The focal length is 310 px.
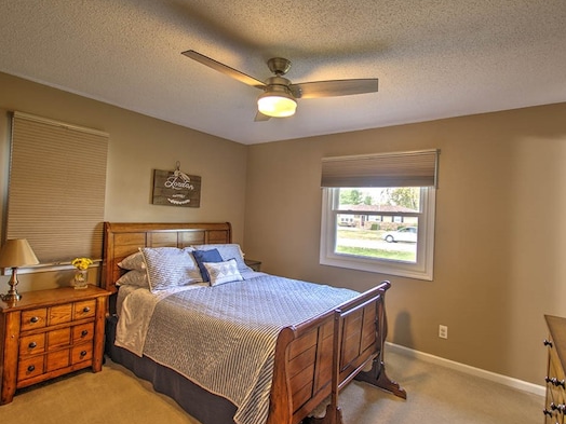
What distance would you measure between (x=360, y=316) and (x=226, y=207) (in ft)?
8.35

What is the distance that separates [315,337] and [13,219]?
2502 millimetres

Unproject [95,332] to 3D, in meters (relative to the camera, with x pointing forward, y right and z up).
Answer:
(2.68, -1.56, -1.01)

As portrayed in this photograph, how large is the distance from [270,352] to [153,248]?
6.04ft

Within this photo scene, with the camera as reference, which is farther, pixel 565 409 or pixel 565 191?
pixel 565 191

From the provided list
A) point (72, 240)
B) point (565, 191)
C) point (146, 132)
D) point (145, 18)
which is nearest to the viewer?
point (145, 18)

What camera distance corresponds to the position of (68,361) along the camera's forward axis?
254 centimetres

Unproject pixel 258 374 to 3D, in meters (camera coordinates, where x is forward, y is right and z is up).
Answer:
(1.75, -0.13, -0.90)

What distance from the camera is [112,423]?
2.07 metres

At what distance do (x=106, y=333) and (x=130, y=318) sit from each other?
448mm

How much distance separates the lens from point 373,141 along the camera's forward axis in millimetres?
3465

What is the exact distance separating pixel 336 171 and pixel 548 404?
8.77ft

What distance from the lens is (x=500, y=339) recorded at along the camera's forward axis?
2.68 m

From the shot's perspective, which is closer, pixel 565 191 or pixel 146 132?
pixel 565 191

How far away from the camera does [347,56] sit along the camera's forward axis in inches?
77.0

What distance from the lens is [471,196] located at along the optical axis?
2860 mm

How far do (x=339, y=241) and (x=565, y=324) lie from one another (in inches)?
91.7

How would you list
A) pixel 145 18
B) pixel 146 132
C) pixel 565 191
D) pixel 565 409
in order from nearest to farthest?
pixel 565 409 < pixel 145 18 < pixel 565 191 < pixel 146 132

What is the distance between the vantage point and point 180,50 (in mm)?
1996

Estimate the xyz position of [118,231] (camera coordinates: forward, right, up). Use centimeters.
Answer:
(313, -161, -19)

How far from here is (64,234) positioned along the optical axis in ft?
9.24

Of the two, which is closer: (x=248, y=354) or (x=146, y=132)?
(x=248, y=354)

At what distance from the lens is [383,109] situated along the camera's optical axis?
2.87m
